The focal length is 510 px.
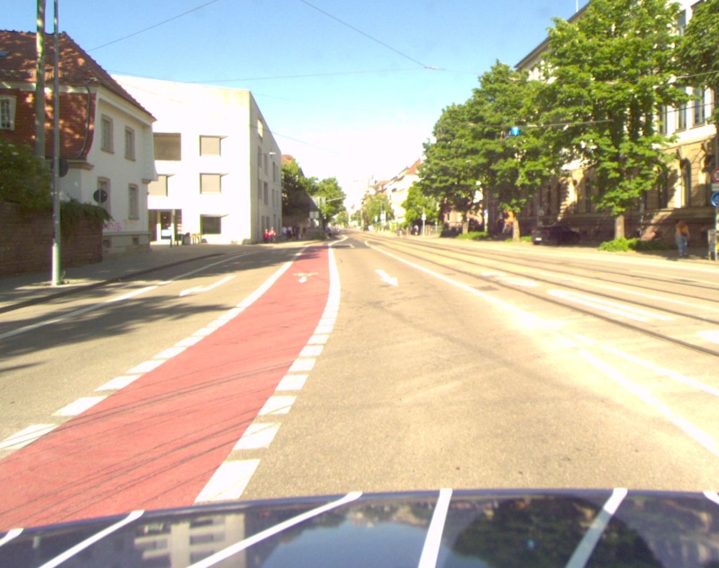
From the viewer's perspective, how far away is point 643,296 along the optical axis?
35.0 feet

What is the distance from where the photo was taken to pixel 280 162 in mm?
72059

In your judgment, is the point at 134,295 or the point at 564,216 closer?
the point at 134,295

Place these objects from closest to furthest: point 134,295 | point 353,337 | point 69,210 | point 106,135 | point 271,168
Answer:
point 353,337 < point 134,295 < point 69,210 < point 106,135 < point 271,168

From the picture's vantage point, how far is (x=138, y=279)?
1978cm

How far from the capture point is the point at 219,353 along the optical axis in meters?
7.82

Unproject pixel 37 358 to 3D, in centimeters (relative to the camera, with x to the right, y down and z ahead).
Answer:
(-440, 99, 832)

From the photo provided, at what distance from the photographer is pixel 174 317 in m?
11.1

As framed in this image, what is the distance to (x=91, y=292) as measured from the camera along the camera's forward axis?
16404 mm

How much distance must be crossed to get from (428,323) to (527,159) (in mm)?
34282

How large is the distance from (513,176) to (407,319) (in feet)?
118

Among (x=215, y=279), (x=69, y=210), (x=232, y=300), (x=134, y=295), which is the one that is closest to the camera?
(x=232, y=300)

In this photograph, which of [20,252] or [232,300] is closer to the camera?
[232,300]

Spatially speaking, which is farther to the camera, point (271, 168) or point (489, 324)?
point (271, 168)

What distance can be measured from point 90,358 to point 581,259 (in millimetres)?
20078

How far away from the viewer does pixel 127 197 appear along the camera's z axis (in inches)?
1179

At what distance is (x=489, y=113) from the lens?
3876 cm

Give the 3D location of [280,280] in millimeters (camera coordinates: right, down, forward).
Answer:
(-2323, -183, 17152)

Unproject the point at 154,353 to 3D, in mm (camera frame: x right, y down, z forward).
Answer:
(-2801, 938, 8088)

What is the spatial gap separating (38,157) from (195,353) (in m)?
18.1

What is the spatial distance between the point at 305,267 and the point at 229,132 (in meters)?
29.3

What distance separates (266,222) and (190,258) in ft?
96.8

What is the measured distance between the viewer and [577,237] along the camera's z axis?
37.2m
